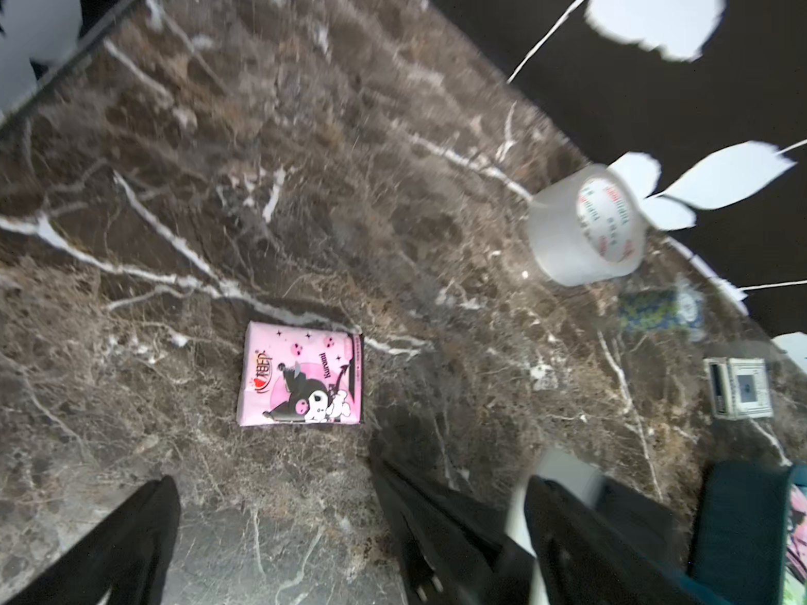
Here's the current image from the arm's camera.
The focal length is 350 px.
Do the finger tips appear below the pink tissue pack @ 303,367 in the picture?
yes
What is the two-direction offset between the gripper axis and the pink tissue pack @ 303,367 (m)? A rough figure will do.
0.03 meters left; 0.04 meters down
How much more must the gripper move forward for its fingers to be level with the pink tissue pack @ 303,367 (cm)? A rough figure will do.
10 centimeters
